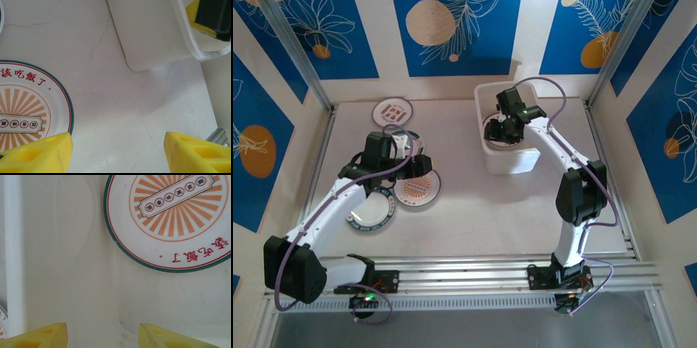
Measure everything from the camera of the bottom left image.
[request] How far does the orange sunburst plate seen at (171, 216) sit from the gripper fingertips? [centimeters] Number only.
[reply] 18.6
